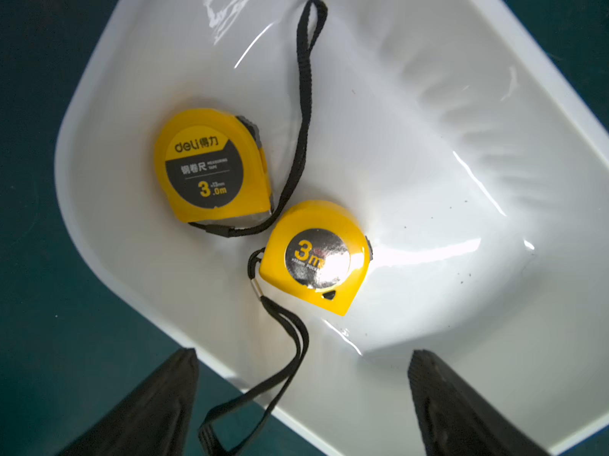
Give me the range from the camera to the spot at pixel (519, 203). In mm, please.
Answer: 143 mm
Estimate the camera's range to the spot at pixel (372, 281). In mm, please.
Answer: 170 mm
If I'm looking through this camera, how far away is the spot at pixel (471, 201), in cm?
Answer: 15.0 cm
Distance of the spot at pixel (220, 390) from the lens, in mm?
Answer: 207 mm
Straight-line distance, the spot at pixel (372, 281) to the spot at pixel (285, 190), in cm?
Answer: 8.0 cm
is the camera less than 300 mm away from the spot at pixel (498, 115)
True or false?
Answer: true
